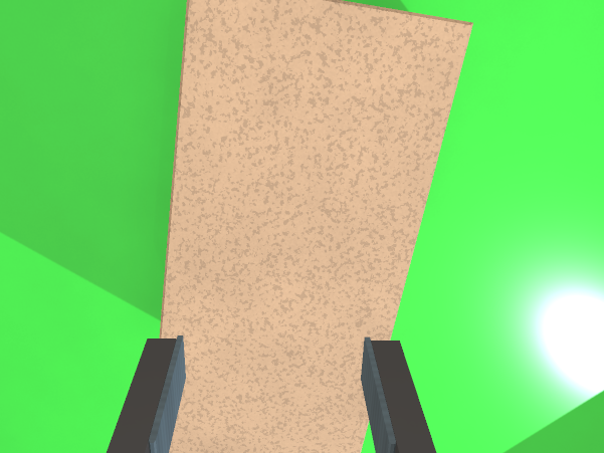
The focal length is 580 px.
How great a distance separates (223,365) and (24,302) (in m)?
0.140

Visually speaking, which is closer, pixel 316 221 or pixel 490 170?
pixel 316 221

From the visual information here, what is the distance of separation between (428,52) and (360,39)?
0.020m

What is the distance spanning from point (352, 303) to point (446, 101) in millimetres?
71

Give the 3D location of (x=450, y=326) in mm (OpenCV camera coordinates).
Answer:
(76, 52, 300)

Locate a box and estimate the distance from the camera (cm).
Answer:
[295, 213], 18.2 cm

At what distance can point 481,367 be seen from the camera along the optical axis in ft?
1.016

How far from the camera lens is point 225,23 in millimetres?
160

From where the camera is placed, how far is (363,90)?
16.8 cm

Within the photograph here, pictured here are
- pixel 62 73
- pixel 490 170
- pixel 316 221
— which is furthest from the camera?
pixel 490 170

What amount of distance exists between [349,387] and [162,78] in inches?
5.86

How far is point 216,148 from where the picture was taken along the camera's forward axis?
0.173 m

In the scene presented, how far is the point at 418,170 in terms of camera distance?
0.178 meters

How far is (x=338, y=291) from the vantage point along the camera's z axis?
0.631 ft

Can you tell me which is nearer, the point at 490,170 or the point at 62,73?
the point at 62,73

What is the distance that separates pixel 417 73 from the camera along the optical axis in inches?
6.58

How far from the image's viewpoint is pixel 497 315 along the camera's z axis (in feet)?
0.979

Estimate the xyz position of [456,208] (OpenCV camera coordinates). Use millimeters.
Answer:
(73, -8, 276)
